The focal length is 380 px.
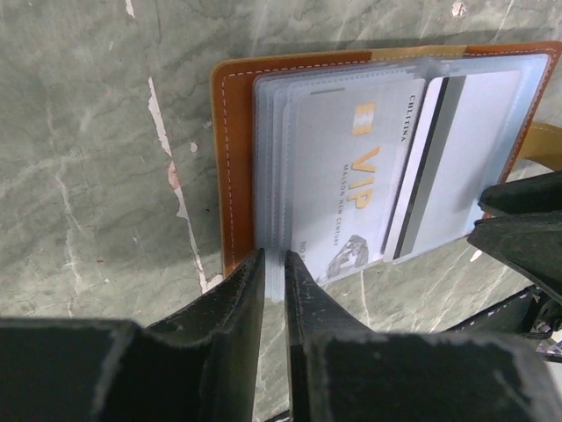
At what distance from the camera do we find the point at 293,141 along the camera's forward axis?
0.122 m

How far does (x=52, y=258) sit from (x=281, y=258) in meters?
0.080

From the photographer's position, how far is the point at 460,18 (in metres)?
0.144

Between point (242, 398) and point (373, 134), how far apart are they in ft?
0.315

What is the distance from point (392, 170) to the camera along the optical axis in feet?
0.493

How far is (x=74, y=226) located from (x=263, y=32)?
0.087m

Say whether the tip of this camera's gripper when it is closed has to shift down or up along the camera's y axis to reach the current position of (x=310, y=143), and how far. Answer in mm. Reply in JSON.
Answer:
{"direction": "up", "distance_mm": 41}

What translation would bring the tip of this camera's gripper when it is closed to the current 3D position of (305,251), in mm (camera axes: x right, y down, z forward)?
(12, -2, 4)

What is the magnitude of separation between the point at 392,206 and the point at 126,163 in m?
0.106

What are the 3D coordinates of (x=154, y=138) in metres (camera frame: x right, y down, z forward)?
(-0.040, -0.023, 0.121)

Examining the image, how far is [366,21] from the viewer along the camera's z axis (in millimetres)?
129

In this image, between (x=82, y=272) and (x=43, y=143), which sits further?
(x=82, y=272)

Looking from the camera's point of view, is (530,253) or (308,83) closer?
(308,83)

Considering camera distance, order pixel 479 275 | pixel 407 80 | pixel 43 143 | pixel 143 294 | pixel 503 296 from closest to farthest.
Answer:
pixel 43 143
pixel 407 80
pixel 143 294
pixel 479 275
pixel 503 296

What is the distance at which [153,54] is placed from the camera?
108 mm

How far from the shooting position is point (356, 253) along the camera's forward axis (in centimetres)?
16.9

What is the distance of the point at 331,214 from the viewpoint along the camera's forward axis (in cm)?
14.8

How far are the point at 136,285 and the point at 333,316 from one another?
0.093m

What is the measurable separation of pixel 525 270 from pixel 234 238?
0.130 m

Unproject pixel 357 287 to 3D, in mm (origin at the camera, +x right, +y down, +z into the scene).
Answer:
(43, 42, 208)

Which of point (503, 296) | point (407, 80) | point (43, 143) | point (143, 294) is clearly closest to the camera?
point (43, 143)

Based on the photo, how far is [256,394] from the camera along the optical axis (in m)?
0.221

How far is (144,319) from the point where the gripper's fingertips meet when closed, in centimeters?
6.1

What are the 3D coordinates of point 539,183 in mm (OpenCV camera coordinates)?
(122, -13, 174)

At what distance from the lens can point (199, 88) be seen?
11.8cm

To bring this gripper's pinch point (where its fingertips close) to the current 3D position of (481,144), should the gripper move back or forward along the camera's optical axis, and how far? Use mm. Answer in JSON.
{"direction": "forward", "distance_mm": 19}

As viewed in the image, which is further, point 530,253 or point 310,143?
point 530,253
